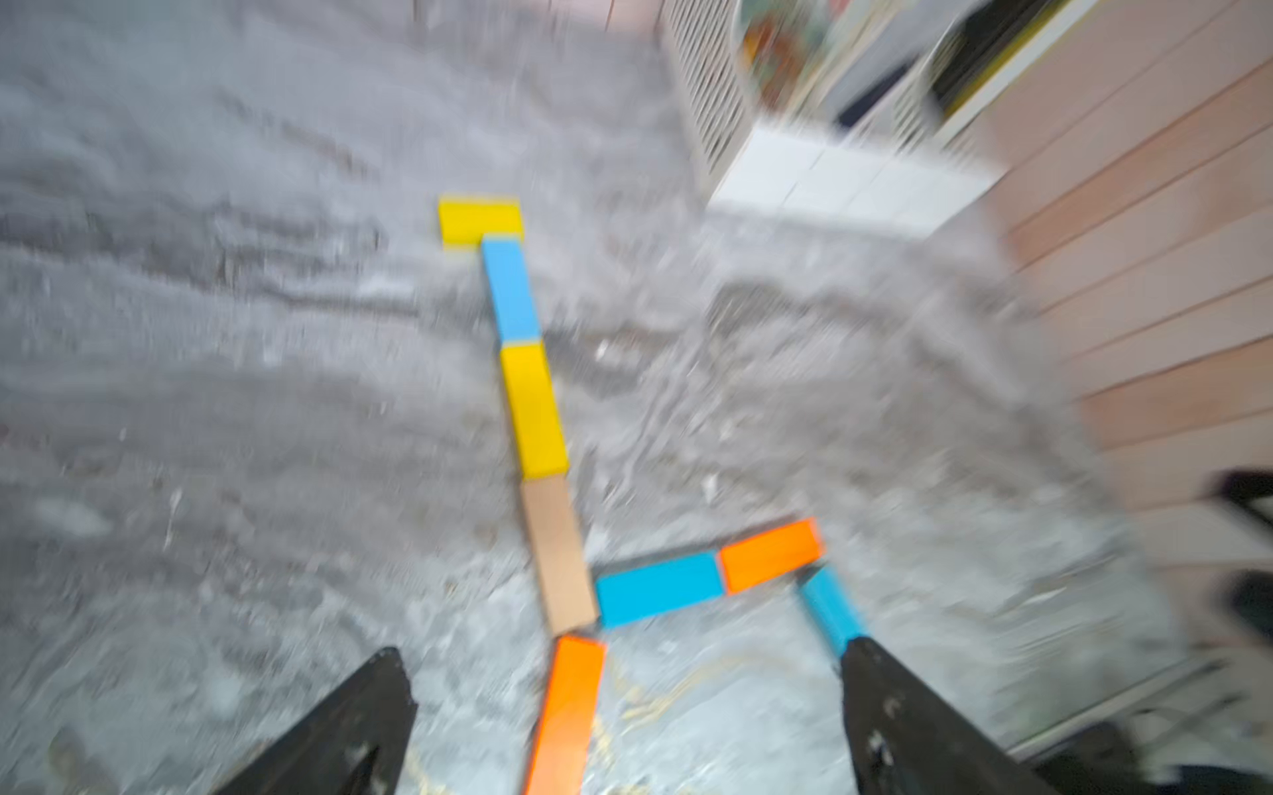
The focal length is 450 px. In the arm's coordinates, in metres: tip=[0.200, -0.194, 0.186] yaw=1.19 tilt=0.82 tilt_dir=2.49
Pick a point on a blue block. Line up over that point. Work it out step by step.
Blue block: at (656, 589)
Going straight down, the gripper lands at: (540, 597)
Gap right in the picture: about 0.075 m
Gap up in the picture: about 0.003 m
Picture right, in the arm's axes = (cos(yaw), sin(yaw)) = (cos(1.19), sin(1.19)) = (0.372, 0.928)
Picture up, in the arm's axes = (-sin(yaw), cos(yaw)) = (-0.928, 0.372)
Move = gap right * picture right + gap up * picture up = 0.075 * (0.372, 0.928) + 0.003 * (-0.928, 0.372) = (0.025, 0.071) m
Target = tip + move = (0.200, -0.194) + (0.025, 0.071) = (0.225, -0.123) m
Distance to move = sqrt(0.025^2 + 0.071^2) = 0.075 m
Lined up to begin with (within 0.02 m)? 0.075 >= 0.02, so no
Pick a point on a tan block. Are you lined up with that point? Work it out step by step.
Tan block: at (567, 594)
Going straight down, the gripper lands at: (540, 597)
Gap right in the picture: about 0.017 m
Gap up in the picture: about 0.001 m
Picture right, in the arm's axes = (cos(yaw), sin(yaw)) = (cos(1.19), sin(1.19)) = (0.372, 0.928)
Picture up, in the arm's axes = (-sin(yaw), cos(yaw)) = (-0.928, 0.372)
Move = gap right * picture right + gap up * picture up = 0.017 * (0.372, 0.928) + 0.001 * (-0.928, 0.372) = (0.005, 0.016) m
Target = tip + move = (0.200, -0.194) + (0.005, 0.016) = (0.205, -0.178) m
Distance to move = sqrt(0.005^2 + 0.016^2) = 0.017 m
Lined up (within 0.02 m)? 0.017 < 0.02, so yes
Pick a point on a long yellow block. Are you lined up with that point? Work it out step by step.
Long yellow block: at (528, 382)
Going straight down, the gripper lands at: (540, 597)
Gap right in the picture: about -0.015 m
Gap up in the picture: about 0.129 m
Picture right, in the arm's axes = (cos(yaw), sin(yaw)) = (cos(1.19), sin(1.19)) = (0.372, 0.928)
Picture up, in the arm's axes = (-sin(yaw), cos(yaw)) = (-0.928, 0.372)
Move = gap right * picture right + gap up * picture up = -0.015 * (0.372, 0.928) + 0.129 * (-0.928, 0.372) = (-0.125, 0.034) m
Target = tip + move = (0.200, -0.194) + (-0.125, 0.034) = (0.075, -0.160) m
Distance to move = sqrt((-0.125)^2 + 0.034^2) = 0.130 m
Lined up (within 0.02 m)? 0.130 >= 0.02, so no
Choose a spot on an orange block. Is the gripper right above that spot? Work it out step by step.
Orange block: at (780, 550)
Going straight down, the gripper lands at: (540, 597)
Gap right in the picture: about 0.175 m
Gap up in the picture: about 0.025 m
Picture right, in the arm's axes = (cos(yaw), sin(yaw)) = (cos(1.19), sin(1.19)) = (0.372, 0.928)
Picture up, in the arm's axes = (-sin(yaw), cos(yaw)) = (-0.928, 0.372)
Move = gap right * picture right + gap up * picture up = 0.175 * (0.372, 0.928) + 0.025 * (-0.928, 0.372) = (0.042, 0.172) m
Target = tip + move = (0.200, -0.194) + (0.042, 0.172) = (0.242, -0.022) m
Distance to move = sqrt(0.042^2 + 0.172^2) = 0.177 m
Lined up (within 0.02 m)? 0.177 >= 0.02, so no
